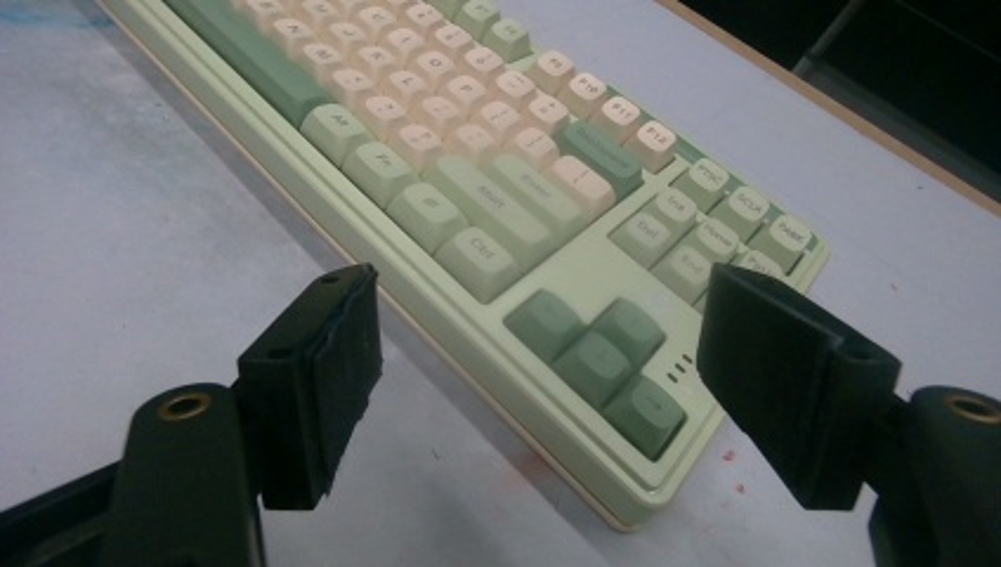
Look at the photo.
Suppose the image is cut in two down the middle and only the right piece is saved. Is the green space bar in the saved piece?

No

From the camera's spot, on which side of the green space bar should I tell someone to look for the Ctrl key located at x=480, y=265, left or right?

Right

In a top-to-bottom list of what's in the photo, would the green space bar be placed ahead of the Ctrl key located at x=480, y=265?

Yes

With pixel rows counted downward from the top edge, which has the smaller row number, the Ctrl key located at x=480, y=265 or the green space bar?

The green space bar

